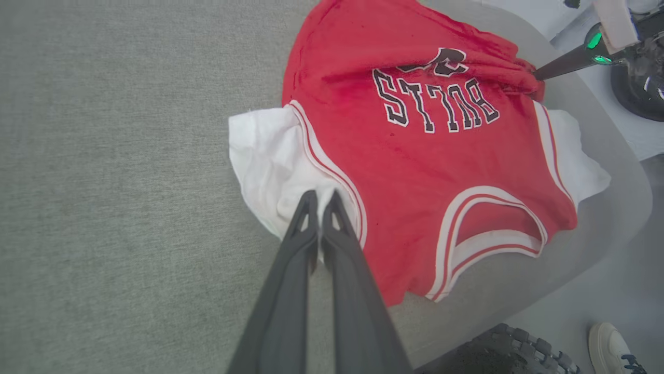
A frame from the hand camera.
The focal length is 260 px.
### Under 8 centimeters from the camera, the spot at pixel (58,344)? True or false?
False.

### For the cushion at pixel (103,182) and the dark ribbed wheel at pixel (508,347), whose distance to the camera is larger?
The dark ribbed wheel.

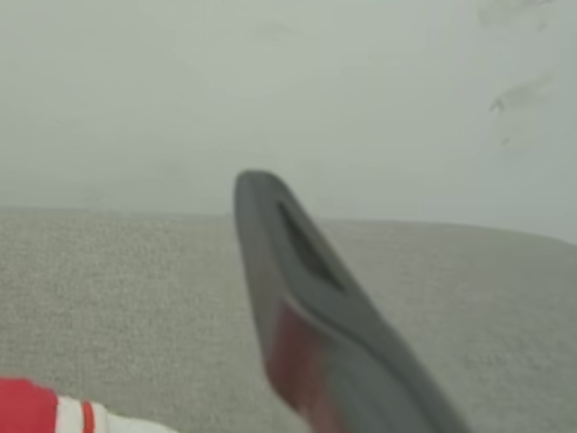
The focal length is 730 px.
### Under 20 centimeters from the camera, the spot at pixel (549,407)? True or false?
False.

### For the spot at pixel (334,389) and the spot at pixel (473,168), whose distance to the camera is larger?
The spot at pixel (473,168).

